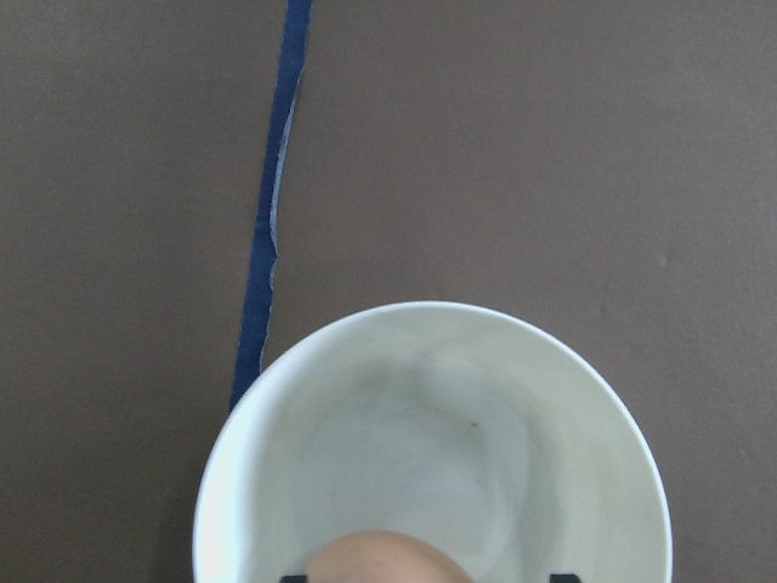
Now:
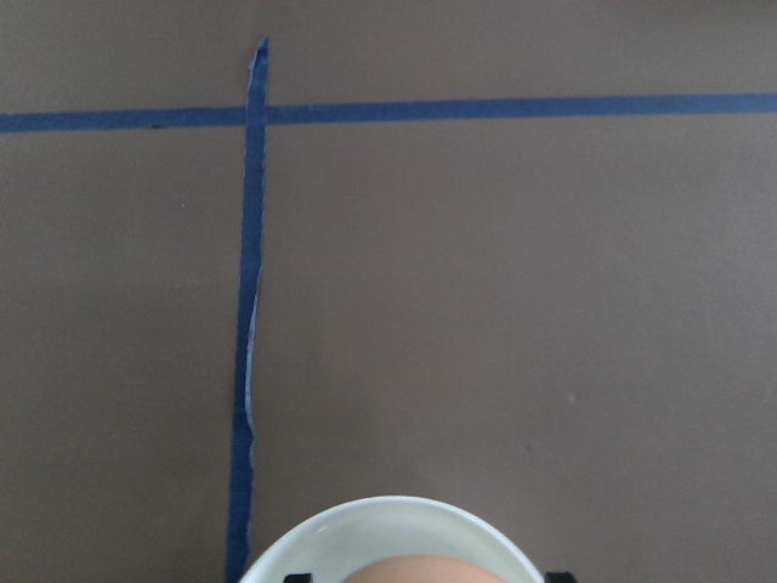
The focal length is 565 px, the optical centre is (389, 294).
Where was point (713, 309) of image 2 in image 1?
out of view
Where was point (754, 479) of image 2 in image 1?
out of view
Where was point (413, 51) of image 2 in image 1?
out of view
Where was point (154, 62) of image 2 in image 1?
out of view
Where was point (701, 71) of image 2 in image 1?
out of view
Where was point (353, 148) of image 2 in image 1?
out of view
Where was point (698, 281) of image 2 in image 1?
out of view
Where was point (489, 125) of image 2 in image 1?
out of view
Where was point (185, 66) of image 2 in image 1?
out of view
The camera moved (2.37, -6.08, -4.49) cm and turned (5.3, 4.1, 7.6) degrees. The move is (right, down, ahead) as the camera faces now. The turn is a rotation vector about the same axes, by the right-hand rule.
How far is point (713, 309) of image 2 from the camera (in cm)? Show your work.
In image 1: out of view, so can't triangulate
Estimated depth ≈ 26.1 cm
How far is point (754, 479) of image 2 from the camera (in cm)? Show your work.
In image 1: out of view, so can't triangulate
Estimated depth ≈ 24.6 cm
